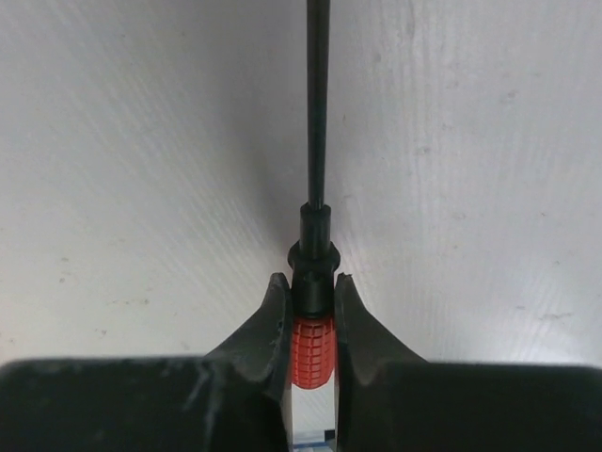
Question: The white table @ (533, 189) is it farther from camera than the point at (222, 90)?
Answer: yes

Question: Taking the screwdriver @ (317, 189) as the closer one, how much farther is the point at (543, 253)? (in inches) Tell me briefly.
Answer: 1.7 inches.

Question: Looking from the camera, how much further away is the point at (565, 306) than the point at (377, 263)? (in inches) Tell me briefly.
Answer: 1.1 inches.

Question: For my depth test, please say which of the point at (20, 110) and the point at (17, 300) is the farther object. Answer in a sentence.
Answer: The point at (17, 300) is further.

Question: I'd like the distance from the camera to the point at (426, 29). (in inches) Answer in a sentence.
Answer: I'd estimate 3.9 inches.

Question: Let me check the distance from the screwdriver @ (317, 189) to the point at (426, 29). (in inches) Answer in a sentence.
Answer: That's roughly 2.0 inches.

